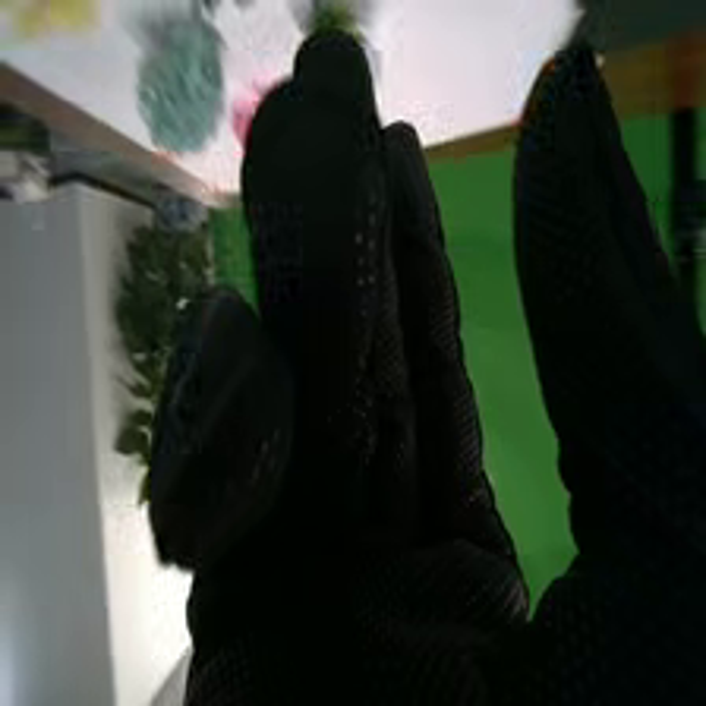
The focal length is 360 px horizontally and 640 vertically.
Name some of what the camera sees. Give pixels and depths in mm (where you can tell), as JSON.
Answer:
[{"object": "yellow flower", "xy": [52, 14]}, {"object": "pink flower", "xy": [250, 105]}, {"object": "blue-green flower", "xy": [181, 86], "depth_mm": 180}]

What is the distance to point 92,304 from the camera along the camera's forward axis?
248.3 cm

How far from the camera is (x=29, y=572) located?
2.544m

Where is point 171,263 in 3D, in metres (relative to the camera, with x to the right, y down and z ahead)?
(-1.435, -0.382, 2.755)

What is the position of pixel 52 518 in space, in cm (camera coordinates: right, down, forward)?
(-217.9, 67.7, 252.6)

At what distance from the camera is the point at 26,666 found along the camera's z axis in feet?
8.391

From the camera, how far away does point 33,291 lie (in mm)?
2484

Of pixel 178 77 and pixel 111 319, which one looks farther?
pixel 111 319

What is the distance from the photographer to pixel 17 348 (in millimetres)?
2501

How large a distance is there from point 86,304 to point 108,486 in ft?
2.474

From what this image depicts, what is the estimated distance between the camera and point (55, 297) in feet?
8.128

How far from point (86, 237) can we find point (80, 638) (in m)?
1.611

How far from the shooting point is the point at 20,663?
2.560 m

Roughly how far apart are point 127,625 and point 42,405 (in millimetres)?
1092

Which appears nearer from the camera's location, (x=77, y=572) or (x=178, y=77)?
(x=178, y=77)

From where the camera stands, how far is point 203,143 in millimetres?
198

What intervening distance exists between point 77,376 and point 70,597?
0.899 metres
